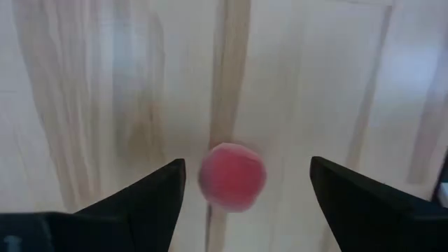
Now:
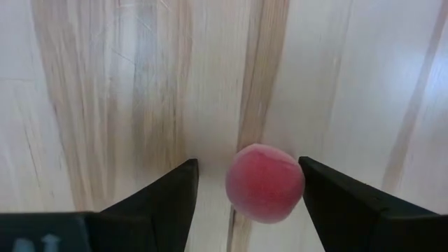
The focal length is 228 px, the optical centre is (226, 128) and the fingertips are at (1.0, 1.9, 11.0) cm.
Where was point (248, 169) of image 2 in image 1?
[218, 165]
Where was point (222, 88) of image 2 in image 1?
[194, 93]
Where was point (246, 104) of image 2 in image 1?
[215, 107]
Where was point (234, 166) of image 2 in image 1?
[206, 163]
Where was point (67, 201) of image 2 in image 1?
[57, 198]
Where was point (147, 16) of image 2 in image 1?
[123, 31]
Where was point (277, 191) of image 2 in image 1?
[243, 184]
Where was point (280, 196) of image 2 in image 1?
[245, 188]
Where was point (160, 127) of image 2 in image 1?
[139, 129]
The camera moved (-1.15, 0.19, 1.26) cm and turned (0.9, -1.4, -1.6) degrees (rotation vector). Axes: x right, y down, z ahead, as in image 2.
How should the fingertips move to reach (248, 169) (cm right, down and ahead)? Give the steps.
Same point in image 1: (218, 165)
Lens distortion: small
Without the rotation = (218, 165) rotated by (-0.9, 1.4, 1.6) degrees = (222, 169)
Parallax in x = 222 - 248 = -26 px
Pixels from centre = 222 - 226 = -4 px
Depth = (focal length × move right - pixels from centre × move ahead) / parallax = (228 × (-1.15) - (-4) × 1.26) / (-26) = (-262.2 - (-5.04)) / (-26) = -257.16 / (-26) = 9.9 cm
Right of the camera = (x - centre x) × depth / focal length = (248 - 226) × 9.9 / 228 = 1.0 cm
Down from the camera = (y - centre y) × depth / focal length = (169 - 128) × 9.9 / 228 = 1.8 cm
Offset = (right, down, depth) - fingertips = (1.0, 1.8, 9.9) - (1.0, 1.9, 11.0) = (0.0, -0.1, -1.1) cm
Between the fingers? yes
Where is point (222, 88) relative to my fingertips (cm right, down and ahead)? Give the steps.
Same point in image 1: (194, 93)
Lens distortion: small
Without the rotation = (194, 93) rotated by (-0.9, 1.4, 1.6) degrees = (201, 96)
Parallax in x = 201 - 222 = -21 px
Pixels from centre = 201 - 226 = -25 px
Depth = (focal length × move right - pixels from centre × move ahead) / parallax = (228 × (-1.15) - (-25) × 1.26) / (-21) = (-262.2 - (-31.5)) / (-21) = -230.7 / (-21) = 11.0 cm
Right of the camera = (x - centre x) × depth / focal length = (222 - 226) × 11.0 / 228 = -0.2 cm
Down from the camera = (y - centre y) × depth / focal length = (88 - 128) × 11.0 / 228 = -1.9 cm
Offset = (right, down, depth) - fingertips = (-0.2, -1.9, 11.0) - (1.0, 1.9, 11.0) = (-1.2, -3.8, 0.0) cm
Between the fingers? no
